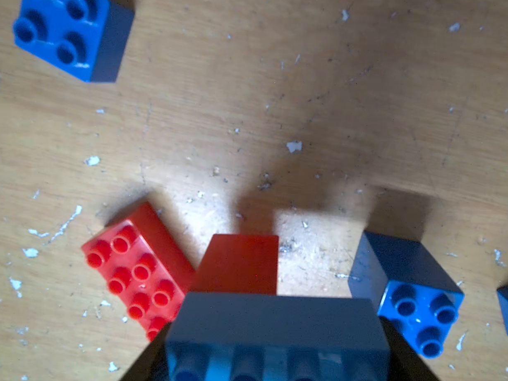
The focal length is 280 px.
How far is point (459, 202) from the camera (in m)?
0.140
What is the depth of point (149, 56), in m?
0.127
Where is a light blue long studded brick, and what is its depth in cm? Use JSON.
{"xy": [274, 360], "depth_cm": 7.0}
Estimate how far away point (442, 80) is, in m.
0.124
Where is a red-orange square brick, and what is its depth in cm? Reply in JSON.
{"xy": [135, 255], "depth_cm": 13.7}
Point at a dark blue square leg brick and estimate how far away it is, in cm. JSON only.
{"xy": [72, 27], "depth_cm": 10.8}
